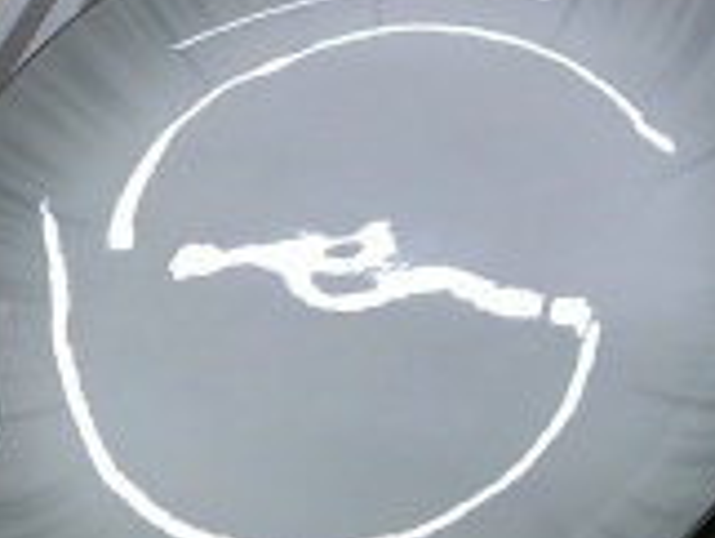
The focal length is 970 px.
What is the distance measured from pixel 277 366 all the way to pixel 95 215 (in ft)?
0.198

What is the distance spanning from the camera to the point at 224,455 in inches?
7.58

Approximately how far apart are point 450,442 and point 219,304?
63 millimetres

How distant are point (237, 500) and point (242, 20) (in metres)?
0.118

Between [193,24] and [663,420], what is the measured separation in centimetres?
14.6

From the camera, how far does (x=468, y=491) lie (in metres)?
0.172

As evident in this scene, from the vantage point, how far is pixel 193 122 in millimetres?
235

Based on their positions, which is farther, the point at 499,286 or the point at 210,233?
the point at 210,233

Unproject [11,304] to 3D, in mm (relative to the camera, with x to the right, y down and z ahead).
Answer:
(-76, 7, 213)

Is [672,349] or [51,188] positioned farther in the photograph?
[51,188]

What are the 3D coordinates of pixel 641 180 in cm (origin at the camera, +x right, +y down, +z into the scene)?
(5.5, -1.8, 18.8)

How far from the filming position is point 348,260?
20.7cm

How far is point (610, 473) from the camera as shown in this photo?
0.530 ft

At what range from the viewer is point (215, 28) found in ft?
0.778

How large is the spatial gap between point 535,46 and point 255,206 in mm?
73

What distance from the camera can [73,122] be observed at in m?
0.228

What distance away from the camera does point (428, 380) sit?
7.35 inches

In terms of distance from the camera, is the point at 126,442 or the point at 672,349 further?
the point at 126,442

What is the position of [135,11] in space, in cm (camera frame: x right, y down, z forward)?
(-5.4, -6.3, 23.1)

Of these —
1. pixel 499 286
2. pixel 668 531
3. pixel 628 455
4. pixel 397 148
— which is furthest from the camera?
pixel 397 148

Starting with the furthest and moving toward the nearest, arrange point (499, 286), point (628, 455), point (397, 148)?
point (397, 148) > point (499, 286) > point (628, 455)

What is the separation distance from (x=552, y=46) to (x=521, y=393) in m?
0.079

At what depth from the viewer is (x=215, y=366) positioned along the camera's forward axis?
0.672 feet
